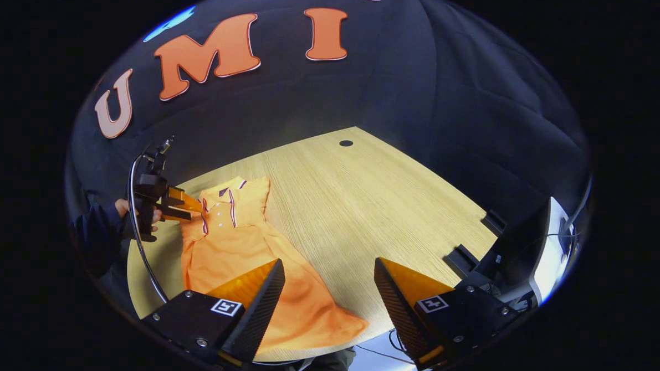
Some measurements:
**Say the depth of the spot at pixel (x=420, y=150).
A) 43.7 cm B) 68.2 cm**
B

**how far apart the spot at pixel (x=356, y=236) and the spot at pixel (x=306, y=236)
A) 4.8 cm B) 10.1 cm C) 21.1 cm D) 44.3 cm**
B

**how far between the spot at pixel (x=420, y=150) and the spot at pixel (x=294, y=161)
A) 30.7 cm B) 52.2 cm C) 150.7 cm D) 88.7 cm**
B

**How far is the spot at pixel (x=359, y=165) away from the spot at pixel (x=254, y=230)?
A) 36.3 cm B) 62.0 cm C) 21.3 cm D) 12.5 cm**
A

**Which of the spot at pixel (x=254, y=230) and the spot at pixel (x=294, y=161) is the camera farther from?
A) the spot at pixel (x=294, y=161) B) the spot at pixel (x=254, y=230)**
A

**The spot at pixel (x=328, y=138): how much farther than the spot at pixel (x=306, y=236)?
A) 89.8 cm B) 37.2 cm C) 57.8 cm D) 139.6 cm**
B

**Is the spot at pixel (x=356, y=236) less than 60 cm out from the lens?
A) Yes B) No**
A

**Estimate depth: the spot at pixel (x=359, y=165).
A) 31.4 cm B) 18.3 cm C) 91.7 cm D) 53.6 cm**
D

